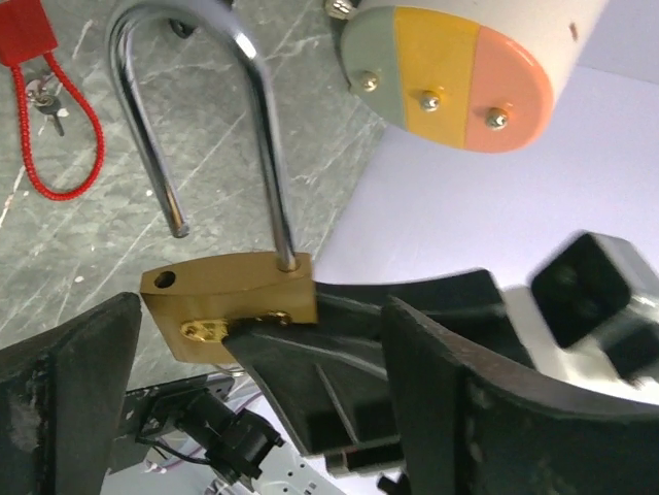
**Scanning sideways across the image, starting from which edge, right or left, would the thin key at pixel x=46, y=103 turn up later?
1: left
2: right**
2

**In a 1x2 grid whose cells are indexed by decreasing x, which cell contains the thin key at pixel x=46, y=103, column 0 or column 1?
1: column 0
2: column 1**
2

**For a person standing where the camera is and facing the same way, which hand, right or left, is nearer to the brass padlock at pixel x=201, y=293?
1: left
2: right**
1

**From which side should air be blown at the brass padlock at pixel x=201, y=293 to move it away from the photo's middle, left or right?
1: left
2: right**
2

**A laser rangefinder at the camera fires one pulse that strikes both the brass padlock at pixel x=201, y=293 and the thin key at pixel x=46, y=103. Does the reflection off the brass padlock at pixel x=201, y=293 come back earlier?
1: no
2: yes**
2

